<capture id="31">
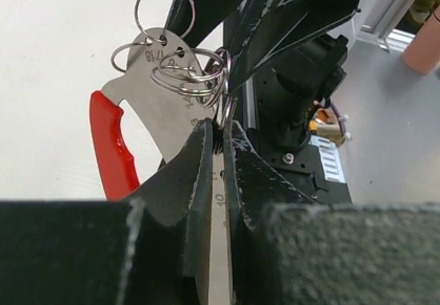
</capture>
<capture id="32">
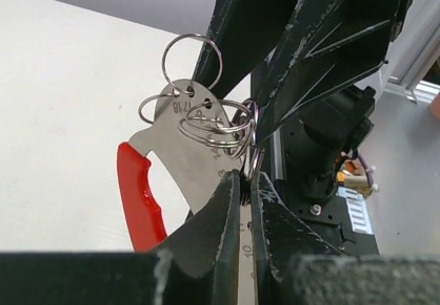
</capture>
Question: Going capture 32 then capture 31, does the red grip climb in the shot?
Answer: Yes

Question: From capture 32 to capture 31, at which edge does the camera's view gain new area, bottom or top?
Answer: Bottom

